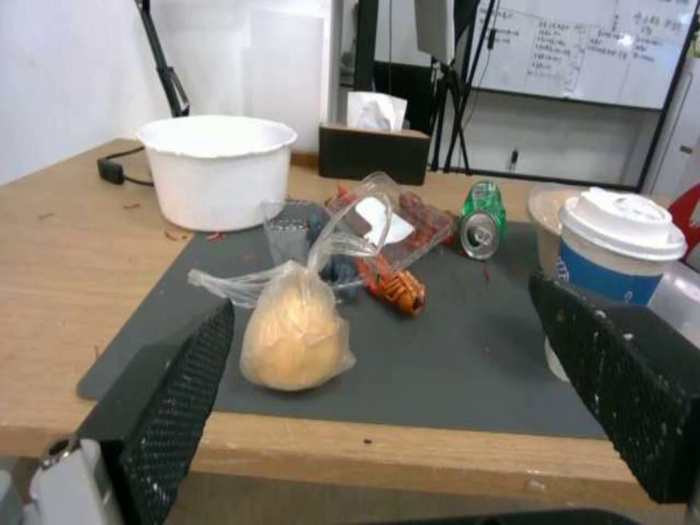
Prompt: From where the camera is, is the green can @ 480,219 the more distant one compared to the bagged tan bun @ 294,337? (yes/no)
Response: Yes

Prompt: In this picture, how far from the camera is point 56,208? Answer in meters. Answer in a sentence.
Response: The distance between the lens and point 56,208 is 0.527 m.

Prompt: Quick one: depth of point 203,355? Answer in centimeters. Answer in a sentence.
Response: From the viewpoint of this photo, point 203,355 is 9.9 cm away.

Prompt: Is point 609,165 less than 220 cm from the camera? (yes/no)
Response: No

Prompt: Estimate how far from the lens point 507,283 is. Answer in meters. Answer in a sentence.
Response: Relative to the camera, point 507,283 sits at a depth of 0.467 m.

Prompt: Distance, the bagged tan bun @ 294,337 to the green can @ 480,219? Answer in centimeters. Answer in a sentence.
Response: From the bagged tan bun @ 294,337 to the green can @ 480,219 it is 33.4 cm.

